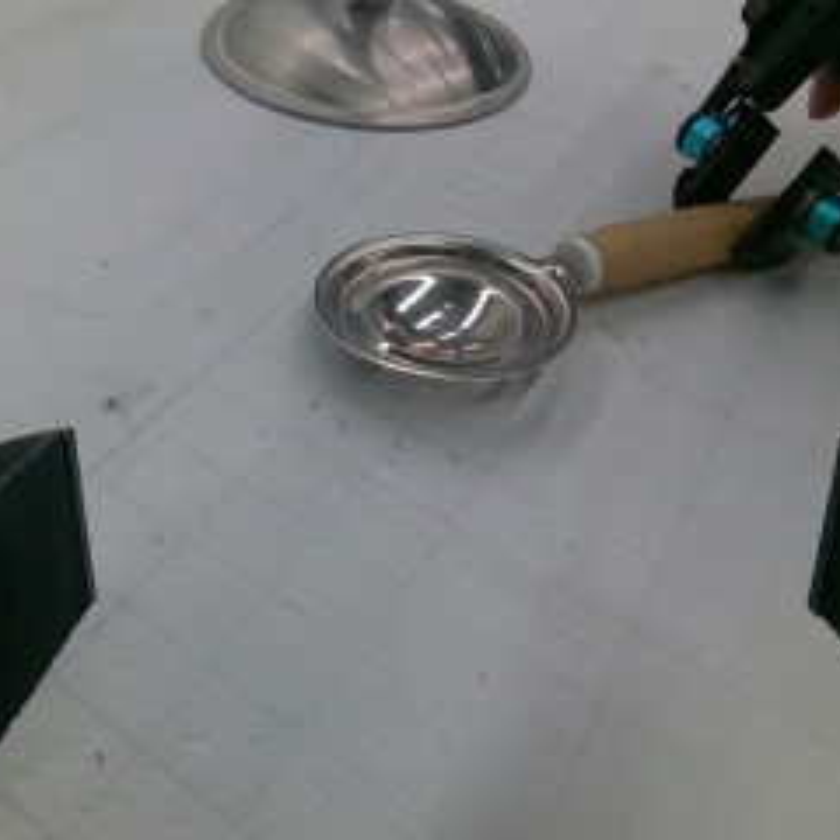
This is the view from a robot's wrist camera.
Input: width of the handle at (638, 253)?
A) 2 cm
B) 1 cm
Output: A
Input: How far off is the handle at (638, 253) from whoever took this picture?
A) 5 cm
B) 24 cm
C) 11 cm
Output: B
